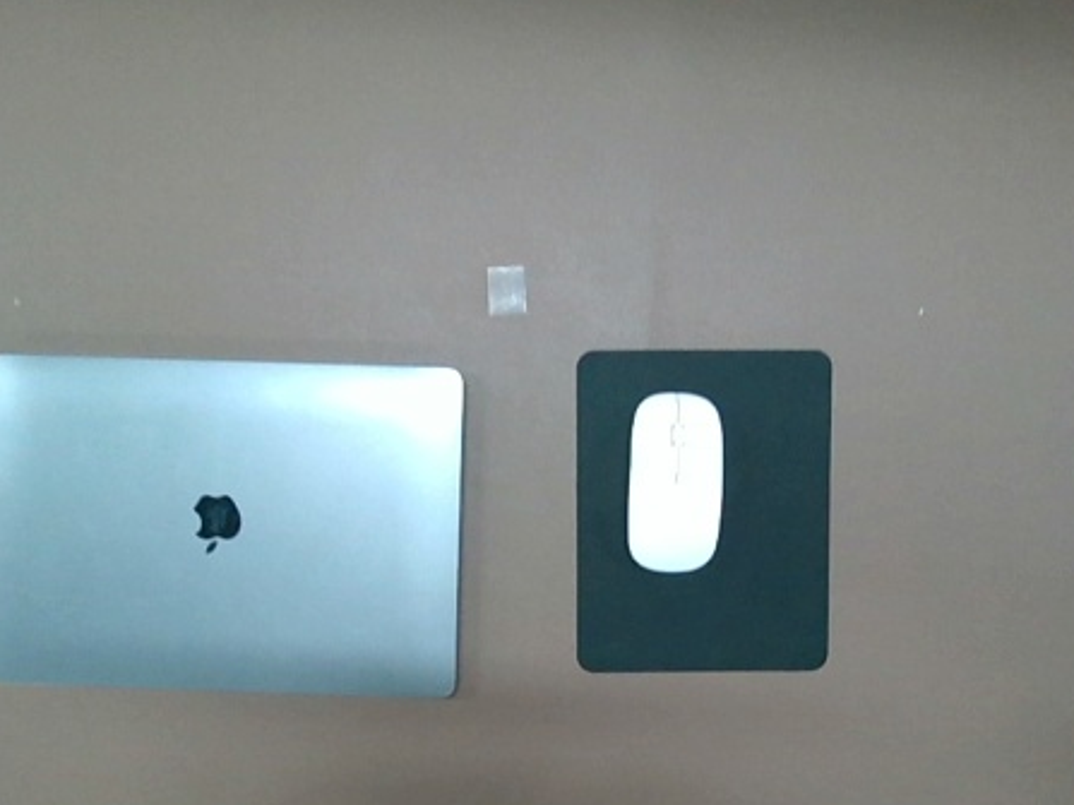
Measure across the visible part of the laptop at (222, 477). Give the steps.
Physical size ≈ 20.8 cm
Edges: (216, 688), (226, 361)
Size in pixels = √((226 - 216)² + (688 - 361)²) = 327 px
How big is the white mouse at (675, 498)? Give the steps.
Physical size ≈ 11.6 cm
Edges: (675, 392), (675, 573)
Size in pixels = 573 - 392 = 181 px
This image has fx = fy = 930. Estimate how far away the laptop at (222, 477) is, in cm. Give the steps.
Distance = focal length × physical size / size in pixels = 930 × 20.8 / 327 = 59.2 cm
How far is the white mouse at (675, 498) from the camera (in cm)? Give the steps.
Distance = focal length × physical size / size in pixels = 930 × 11.6 / 181 = 59.6 cm
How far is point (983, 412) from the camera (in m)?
0.597
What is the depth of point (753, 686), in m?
0.607
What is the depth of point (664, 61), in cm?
58.4
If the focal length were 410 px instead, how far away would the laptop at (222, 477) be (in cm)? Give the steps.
Distance = focal length × physical size / size in pixels = 410 × 20.8 / 327 = 26.1 cm
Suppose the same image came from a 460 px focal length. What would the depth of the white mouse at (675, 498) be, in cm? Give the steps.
Distance = focal length × physical size / size in pixels = 460 × 11.6 / 181 = 29.5 cm
